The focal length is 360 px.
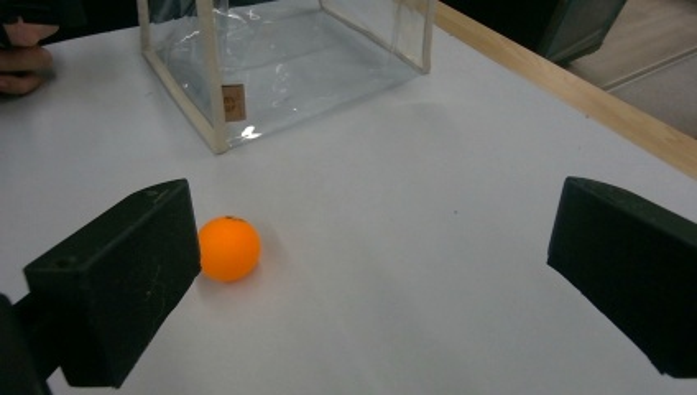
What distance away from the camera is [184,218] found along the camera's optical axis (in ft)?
0.270

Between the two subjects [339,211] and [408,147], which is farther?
[408,147]

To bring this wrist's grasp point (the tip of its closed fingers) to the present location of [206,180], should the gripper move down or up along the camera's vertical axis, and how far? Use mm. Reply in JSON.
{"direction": "up", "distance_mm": 23}

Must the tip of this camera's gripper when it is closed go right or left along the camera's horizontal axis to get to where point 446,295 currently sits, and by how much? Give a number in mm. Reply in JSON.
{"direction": "right", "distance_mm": 55}

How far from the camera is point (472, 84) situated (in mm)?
384

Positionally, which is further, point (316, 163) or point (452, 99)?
point (452, 99)

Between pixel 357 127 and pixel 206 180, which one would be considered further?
pixel 357 127

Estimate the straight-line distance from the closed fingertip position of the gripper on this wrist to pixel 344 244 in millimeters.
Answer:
140

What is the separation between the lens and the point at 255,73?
15.18 inches

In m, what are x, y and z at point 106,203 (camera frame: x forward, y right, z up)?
(0.266, -0.181, -0.004)

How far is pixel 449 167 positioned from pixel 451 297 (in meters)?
0.119

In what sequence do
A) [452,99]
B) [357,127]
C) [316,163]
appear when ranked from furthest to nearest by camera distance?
[452,99], [357,127], [316,163]

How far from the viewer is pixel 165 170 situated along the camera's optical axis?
0.290 metres

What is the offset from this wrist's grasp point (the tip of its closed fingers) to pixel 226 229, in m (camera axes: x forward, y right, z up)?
(0.100, -0.081, -0.010)

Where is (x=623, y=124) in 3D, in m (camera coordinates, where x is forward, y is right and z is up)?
(0.379, 0.297, 0.080)

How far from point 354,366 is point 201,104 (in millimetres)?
277

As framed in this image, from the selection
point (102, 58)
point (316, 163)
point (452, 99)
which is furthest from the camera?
point (102, 58)

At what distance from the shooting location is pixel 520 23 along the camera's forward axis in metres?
1.460

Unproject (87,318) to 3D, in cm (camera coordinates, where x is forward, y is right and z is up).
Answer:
(5.5, -4.0, -1.9)

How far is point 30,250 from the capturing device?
23.8 centimetres

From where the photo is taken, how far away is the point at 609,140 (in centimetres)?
33.2

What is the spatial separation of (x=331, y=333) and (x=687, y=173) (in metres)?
0.360

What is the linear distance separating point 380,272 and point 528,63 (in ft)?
1.247

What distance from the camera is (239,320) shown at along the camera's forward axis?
0.213 meters

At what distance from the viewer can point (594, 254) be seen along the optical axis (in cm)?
7.8

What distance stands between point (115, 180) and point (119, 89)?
5.19 inches

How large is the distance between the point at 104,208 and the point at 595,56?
2216 millimetres
